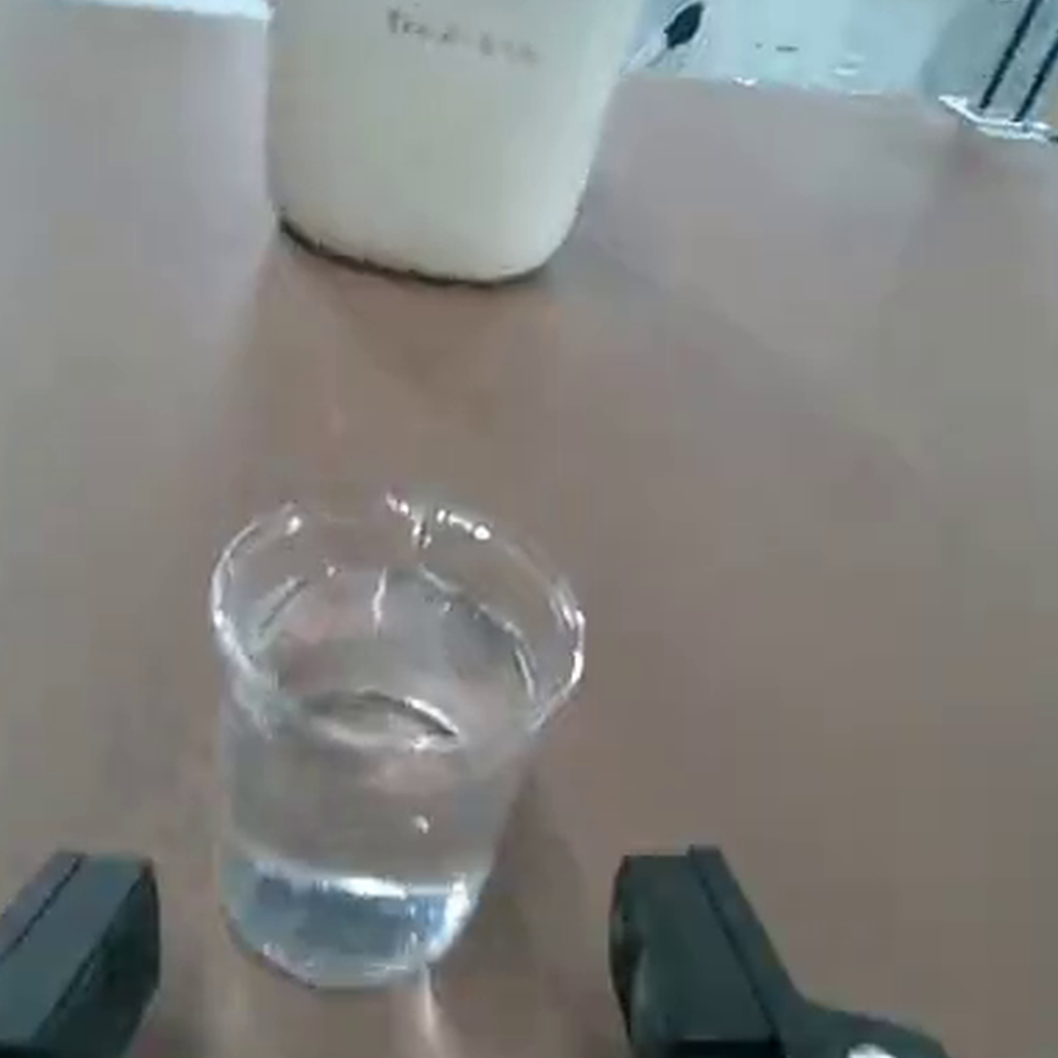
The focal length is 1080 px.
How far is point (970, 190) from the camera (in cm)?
65.3
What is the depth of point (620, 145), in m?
0.586
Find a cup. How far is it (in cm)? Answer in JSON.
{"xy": [456, 1], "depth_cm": 34.1}
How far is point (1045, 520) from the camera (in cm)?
36.7
